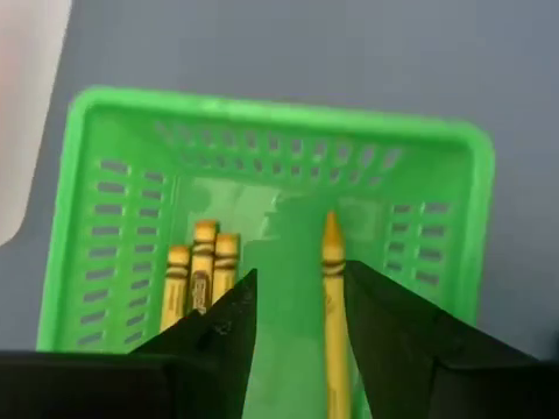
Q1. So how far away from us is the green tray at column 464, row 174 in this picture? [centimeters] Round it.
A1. 10 cm

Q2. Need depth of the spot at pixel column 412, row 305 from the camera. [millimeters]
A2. 78 mm

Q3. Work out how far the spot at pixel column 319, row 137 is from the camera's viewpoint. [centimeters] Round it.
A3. 11 cm

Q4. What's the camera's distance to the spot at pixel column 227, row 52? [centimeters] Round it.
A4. 16 cm

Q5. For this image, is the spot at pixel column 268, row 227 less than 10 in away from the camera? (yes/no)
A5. yes

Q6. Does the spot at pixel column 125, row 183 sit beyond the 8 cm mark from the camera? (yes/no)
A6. yes

